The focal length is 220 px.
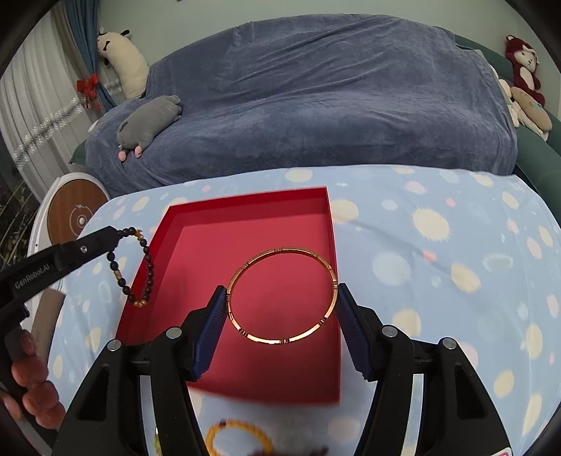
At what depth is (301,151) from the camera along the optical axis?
0.742m

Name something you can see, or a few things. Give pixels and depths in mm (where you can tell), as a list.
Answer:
- cloth (438, 245): 233 mm
- red box (245, 207): 304 mm
- rose-gold bangle (280, 340)
- amber bead bracelet (224, 429)

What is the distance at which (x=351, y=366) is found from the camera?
0.566ft

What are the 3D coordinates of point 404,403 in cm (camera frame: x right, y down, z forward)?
(3.5, 4.7, 4.0)

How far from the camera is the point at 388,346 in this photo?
6.6cm

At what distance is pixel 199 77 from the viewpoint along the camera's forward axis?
3.285 feet

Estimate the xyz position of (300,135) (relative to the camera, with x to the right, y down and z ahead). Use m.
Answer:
(0.067, -0.358, 0.716)

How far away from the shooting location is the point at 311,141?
0.718 meters

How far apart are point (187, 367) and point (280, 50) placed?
1269mm

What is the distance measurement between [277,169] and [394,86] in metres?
0.865

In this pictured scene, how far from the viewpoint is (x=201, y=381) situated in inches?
7.16

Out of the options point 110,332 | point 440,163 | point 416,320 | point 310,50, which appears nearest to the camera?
point 416,320

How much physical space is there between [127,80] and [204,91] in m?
0.820

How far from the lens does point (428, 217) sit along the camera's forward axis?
0.266 meters

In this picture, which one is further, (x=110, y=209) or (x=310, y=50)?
(x=310, y=50)

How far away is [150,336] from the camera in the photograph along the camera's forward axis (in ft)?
0.730

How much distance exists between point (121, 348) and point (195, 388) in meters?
0.172

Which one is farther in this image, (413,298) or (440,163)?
(440,163)
